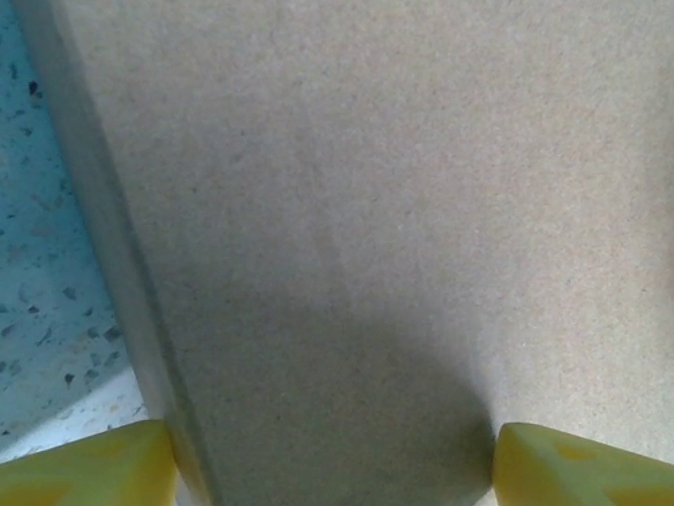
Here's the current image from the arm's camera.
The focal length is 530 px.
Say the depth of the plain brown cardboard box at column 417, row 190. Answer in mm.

85mm

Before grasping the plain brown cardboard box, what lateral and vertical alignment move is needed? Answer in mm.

13mm to the right / 44mm up

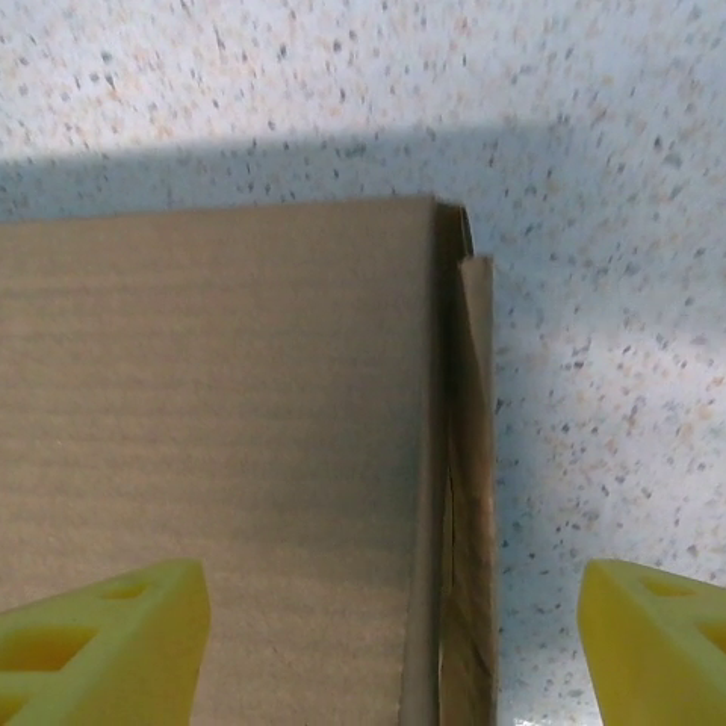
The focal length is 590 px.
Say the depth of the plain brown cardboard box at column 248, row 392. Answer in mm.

145mm

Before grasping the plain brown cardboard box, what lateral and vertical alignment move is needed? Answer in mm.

35mm to the left / 3mm up

